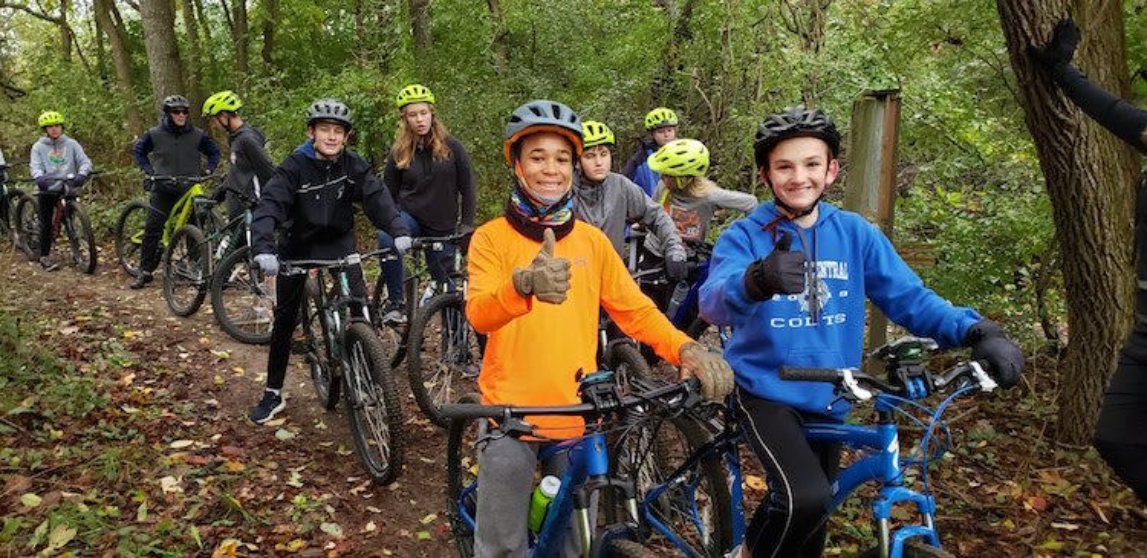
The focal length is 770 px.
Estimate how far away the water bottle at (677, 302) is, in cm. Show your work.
Endpoints: (685, 282), (668, 317)
Physical size: about 33.1 cm
Size in pixels = sqrt((685 - 668)^2 + (317 - 282)^2) = 39 px
Depth = focal length * physical size / size in pixels = 770 * 33.1 / 39 = 653.5 cm
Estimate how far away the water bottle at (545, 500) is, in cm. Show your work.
Endpoints: (555, 476), (530, 530)
Physical size: about 23.1 cm
Size in pixels = sqrt((555 - 530)^2 + (530 - 476)^2) = 60 px
Depth = focal length * physical size / size in pixels = 770 * 23.1 / 60 = 296.4 cm
